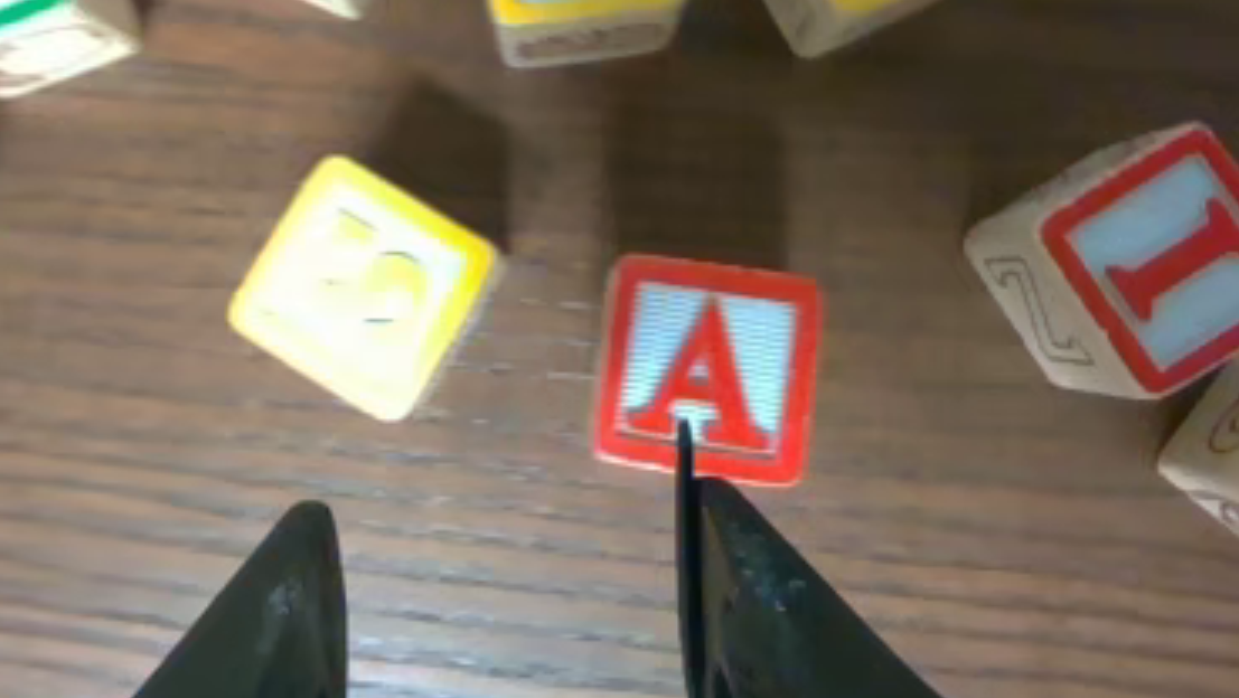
If the red-edged block at <713, 327> were packed so it is in the same image column as the yellow block at <371, 280>, would that mean pushing it left?
Yes.
Would a coin placed midway between the yellow block at <371, 280> and the red-edged block at <713, 327> be on the right of the red-edged block at <713, 327> in the photo?
No.
